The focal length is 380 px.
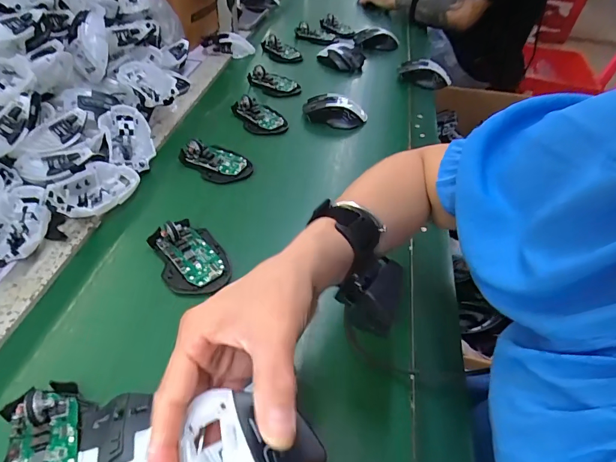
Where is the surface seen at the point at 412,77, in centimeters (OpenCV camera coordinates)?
(21.3, -31.1, 77.0)

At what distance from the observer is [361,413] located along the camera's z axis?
14.30 inches

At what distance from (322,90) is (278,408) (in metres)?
0.767

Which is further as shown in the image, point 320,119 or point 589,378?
point 320,119

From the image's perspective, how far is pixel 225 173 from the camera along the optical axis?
0.559 m

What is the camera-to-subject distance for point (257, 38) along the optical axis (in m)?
1.146

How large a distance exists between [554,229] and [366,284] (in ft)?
0.418

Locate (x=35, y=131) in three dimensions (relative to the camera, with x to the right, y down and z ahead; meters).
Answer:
(-0.347, -0.126, 0.482)

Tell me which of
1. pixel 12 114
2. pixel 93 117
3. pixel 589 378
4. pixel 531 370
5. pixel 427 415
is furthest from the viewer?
pixel 93 117

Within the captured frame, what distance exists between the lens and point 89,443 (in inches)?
11.58

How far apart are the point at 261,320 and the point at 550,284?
16.7 centimetres

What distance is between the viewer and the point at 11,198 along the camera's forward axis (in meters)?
0.475

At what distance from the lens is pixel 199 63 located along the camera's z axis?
0.845 meters

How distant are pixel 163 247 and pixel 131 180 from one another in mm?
140

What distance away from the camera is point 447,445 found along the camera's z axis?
1.111ft

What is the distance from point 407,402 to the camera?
14.16 inches

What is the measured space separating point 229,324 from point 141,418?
0.573 feet

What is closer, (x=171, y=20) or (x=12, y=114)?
(x=12, y=114)

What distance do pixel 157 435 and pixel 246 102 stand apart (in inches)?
22.86

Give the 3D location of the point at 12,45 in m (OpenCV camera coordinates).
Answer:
(-0.407, -0.255, 0.522)

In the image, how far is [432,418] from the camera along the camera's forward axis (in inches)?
13.77

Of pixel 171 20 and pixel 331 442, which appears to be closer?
pixel 331 442

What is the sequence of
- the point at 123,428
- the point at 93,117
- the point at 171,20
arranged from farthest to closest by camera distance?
the point at 171,20, the point at 93,117, the point at 123,428
